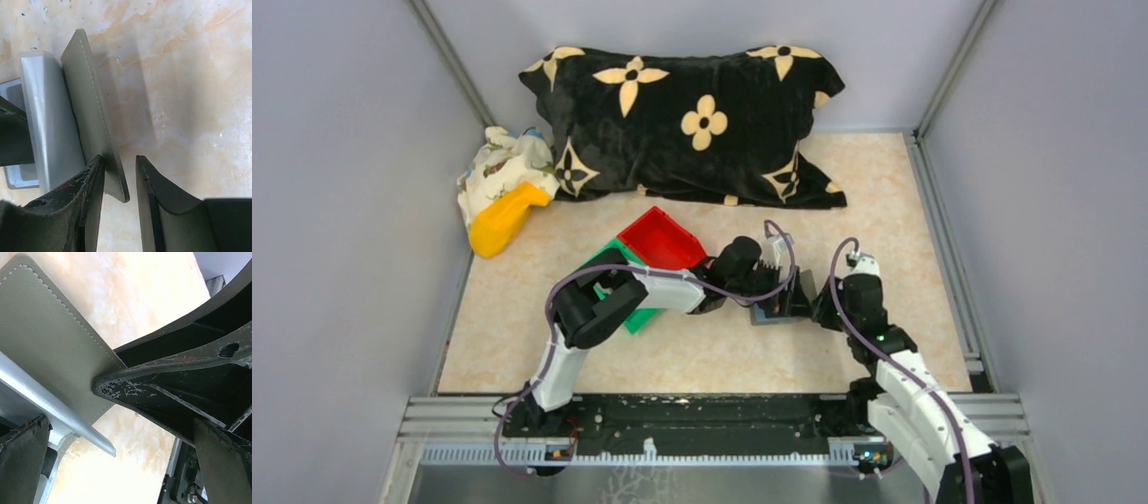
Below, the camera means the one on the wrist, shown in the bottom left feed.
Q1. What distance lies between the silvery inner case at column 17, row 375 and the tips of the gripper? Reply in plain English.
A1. The distance from the fingertips to the silvery inner case at column 17, row 375 is 6.9 cm.

